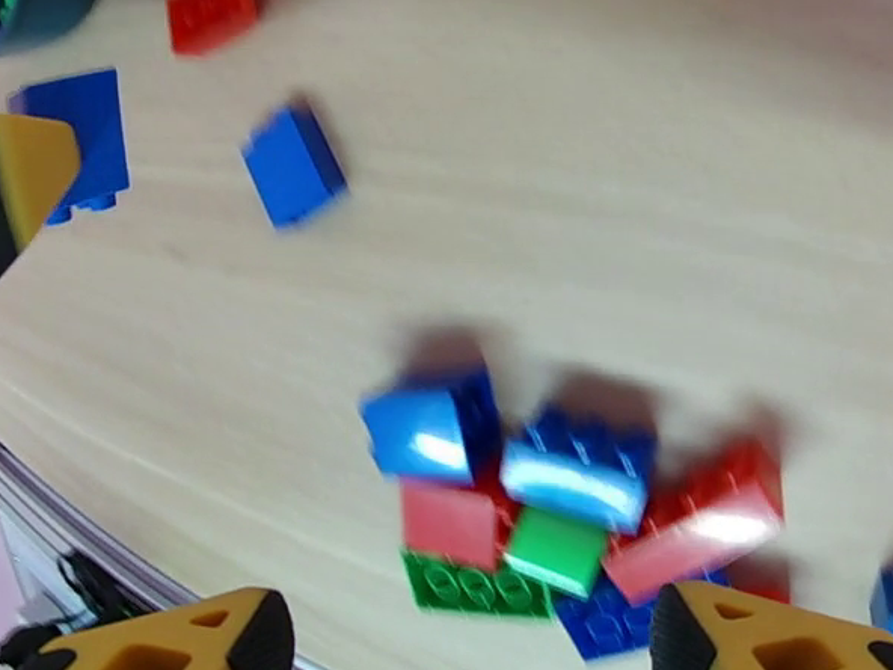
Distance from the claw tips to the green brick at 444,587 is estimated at 17.3 cm.
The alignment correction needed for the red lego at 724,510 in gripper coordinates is 8.0 cm to the right and 5.5 cm down.
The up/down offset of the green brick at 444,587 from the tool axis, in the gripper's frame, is 13.4 cm down.
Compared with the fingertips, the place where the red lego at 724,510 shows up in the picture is higher.
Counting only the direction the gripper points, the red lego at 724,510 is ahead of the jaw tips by 7.4 cm.
